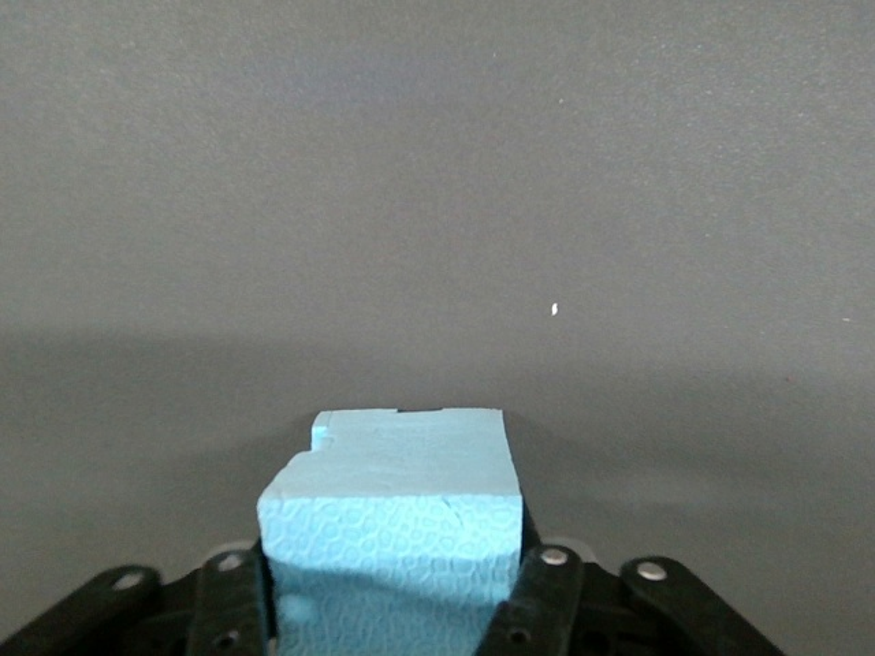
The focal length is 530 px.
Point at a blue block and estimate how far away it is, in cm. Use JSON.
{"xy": [390, 522], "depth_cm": 11.0}
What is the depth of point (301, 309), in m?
0.167
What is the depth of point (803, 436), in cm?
17.6
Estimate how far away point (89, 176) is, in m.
0.160
